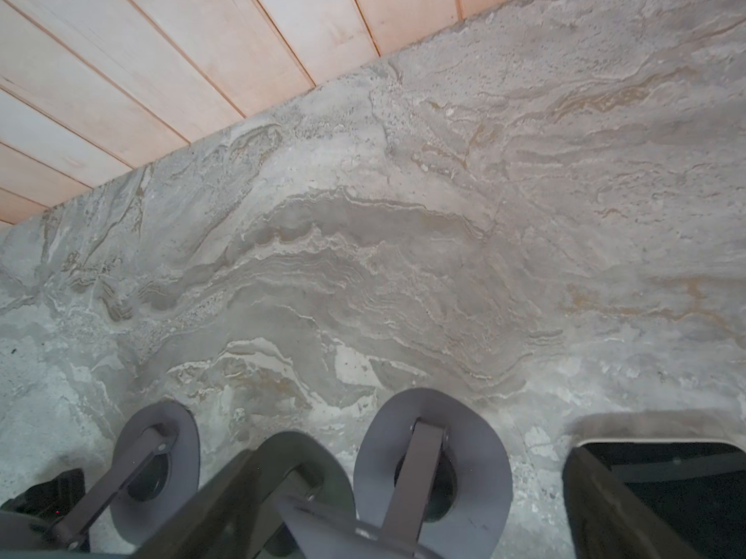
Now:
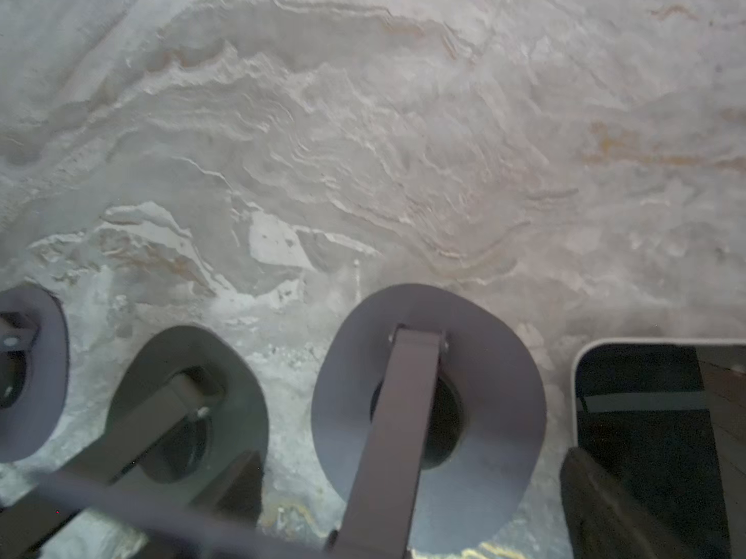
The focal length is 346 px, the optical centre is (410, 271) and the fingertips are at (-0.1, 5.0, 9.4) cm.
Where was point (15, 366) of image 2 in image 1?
[162, 466]
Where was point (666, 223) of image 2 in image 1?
[623, 354]
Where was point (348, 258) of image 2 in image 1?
[407, 380]
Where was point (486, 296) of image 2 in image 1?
[508, 407]
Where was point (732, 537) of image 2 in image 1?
out of view
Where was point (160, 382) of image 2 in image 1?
[281, 477]
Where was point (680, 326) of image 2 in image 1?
[640, 427]
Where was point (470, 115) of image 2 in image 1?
[485, 278]
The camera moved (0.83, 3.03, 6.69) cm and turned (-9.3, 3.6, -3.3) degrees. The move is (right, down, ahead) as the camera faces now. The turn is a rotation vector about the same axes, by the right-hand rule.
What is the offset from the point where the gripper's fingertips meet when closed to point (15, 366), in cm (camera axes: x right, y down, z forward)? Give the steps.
Same point in image 1: (162, 466)
Lens distortion: small
Corrected for the turn = (162, 466) rotated by (9.3, -3.6, 3.3) degrees = (138, 391)
Disparity in x = 138 − 15 = 123 px
Pixels from centre = 138 − 410 = -272 px
Depth = (focal length × move right − pixels from centre × move ahead) / disparity = (346 × 0.83 − (-272) × 6.69) / 123 = (287.18 − (-1819.68)) / 123 = 2106.86 / 123 = 17.1 cm
Right of the camera ≈ -19.6 cm
Down from the camera ≈ 4.5 cm
Offset = (right, down, depth) − fingertips = (-19.6, 4.5, 17.1) − (-0.1, 5.0, 9.4) = (-19.5, -0.5, 7.7) cm
If I closed now, would that point be between the fingertips? no
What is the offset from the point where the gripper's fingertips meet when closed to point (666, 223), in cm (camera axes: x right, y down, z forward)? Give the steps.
Same point in image 1: (623, 354)
Lens distortion: small, but non-square pixels can throw off triangulation
Depth by eye ≈ 11.3 cm
Right of the camera = (x − centre x) × depth / focal length = (666 − 410) × 11.3 / 346 = 8.4 cm
Down from the camera = (y − centre y) × depth / focal length = (223 − 271) × 11.3 / 346 = -1.6 cm
Offset = (right, down, depth) − fingertips = (8.4, -1.6, 11.3) − (-0.1, 5.0, 9.4) = (8.5, -6.6, 1.9) cm
If I closed now, would that point be between the fingertips? no
